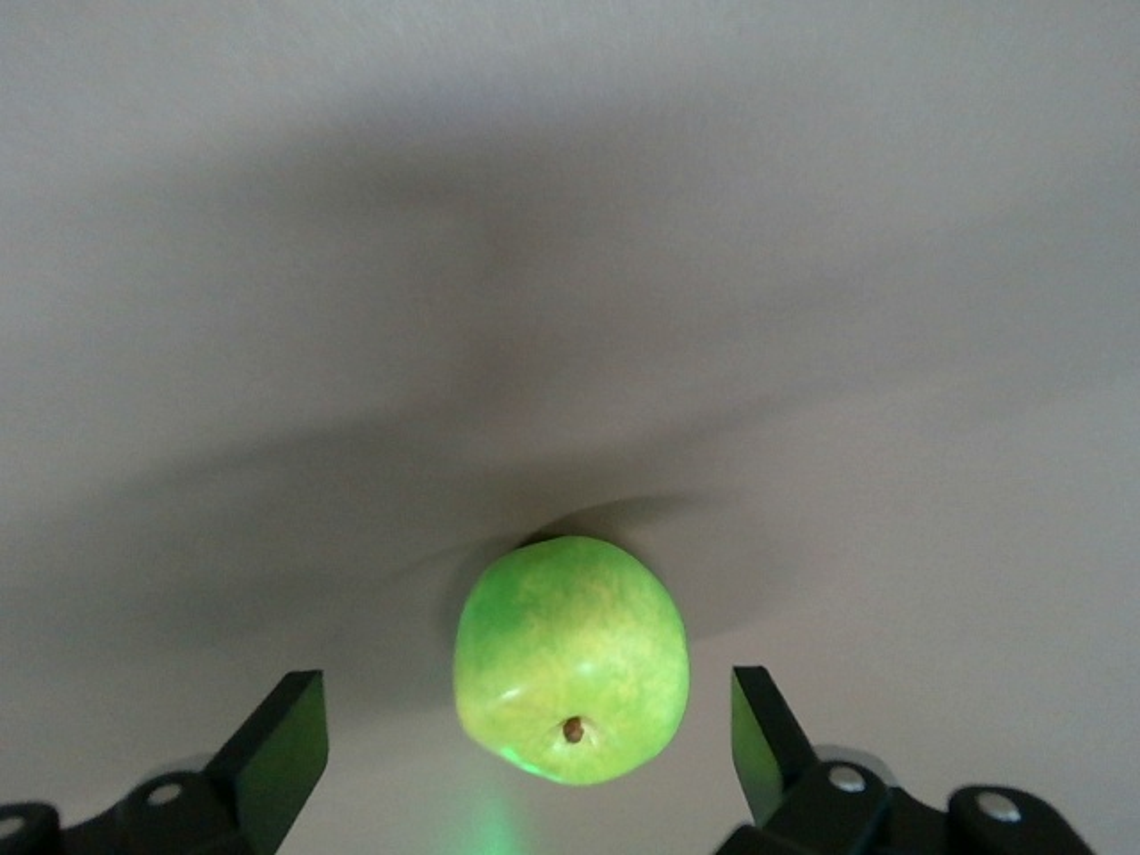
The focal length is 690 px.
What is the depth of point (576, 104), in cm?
18.6
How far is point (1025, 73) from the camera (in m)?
0.191
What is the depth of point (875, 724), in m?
0.344
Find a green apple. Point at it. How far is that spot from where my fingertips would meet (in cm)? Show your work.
Where the fingertips would meet: pixel (528, 681), depth ~ 16.4 cm
Green apple: pixel (572, 654), depth ~ 21.6 cm
Forward = object depth - fingertip depth = 21.6 - 16.4 = 5.2 cm
Right of the fingertips ~ 1.0 cm
Down from the fingertips ~ 1.0 cm
Distance = sqrt(forward**2 + right**2 + down**2) = sqrt(5.2**2 + 1.0**2 + 1.0**2) = 5.4 cm
